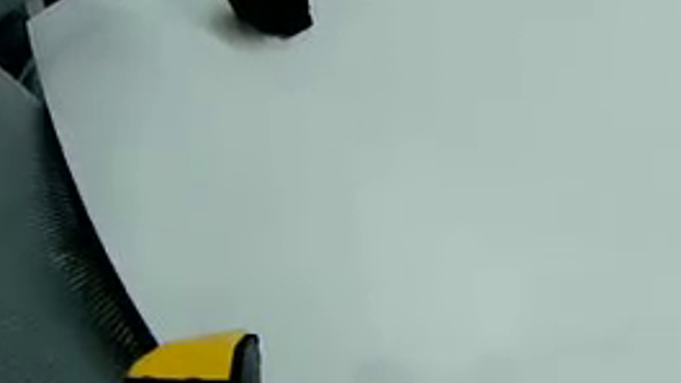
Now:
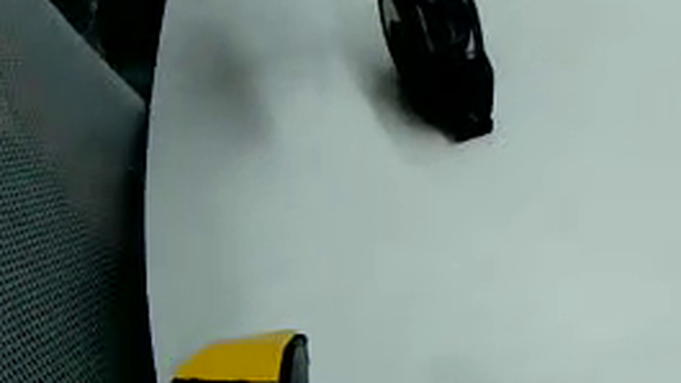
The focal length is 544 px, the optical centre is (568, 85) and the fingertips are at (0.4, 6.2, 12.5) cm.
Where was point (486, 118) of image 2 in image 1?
[307, 14]
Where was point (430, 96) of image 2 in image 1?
[260, 10]
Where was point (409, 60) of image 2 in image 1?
out of view
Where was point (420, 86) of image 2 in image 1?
[253, 5]
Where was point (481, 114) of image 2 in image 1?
[303, 12]
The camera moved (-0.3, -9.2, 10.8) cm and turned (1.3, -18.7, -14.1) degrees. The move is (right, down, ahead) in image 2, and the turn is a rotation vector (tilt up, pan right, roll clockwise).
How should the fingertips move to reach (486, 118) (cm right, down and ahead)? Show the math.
Match in image 1: (307, 14)
Lens distortion: too large to triangulate
Estimated depth ≈ 30.6 cm
Right of the camera = (x − centre x) × depth ÷ focal length = (486 − 568) × 30.6 ÷ 544 = -4.6 cm
Down from the camera = (y − centre y) × depth ÷ focal length = (118 − 85) × 30.6 ÷ 544 = 1.9 cm
Offset = (right, down, depth) − fingertips = (-4.6, 1.9, 30.6) − (0.4, 6.2, 12.5) = (-5.0, -4.3, 18.1) cm
Between the fingers? no
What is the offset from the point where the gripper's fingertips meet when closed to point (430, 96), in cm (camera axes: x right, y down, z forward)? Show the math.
Match in image 1: (260, 10)
Lens distortion: too large to triangulate
Estimated depth ≈ 30.3 cm
Right of the camera = (x − centre x) × depth ÷ focal length = (430 − 568) × 30.3 ÷ 544 = -7.7 cm
Down from the camera = (y − centre y) × depth ÷ focal length = (96 − 85) × 30.3 ÷ 544 = 0.6 cm
Offset = (right, down, depth) − fingertips = (-7.7, 0.6, 30.3) − (0.4, 6.2, 12.5) = (-8.1, -5.6, 17.8) cm
Between the fingers? no
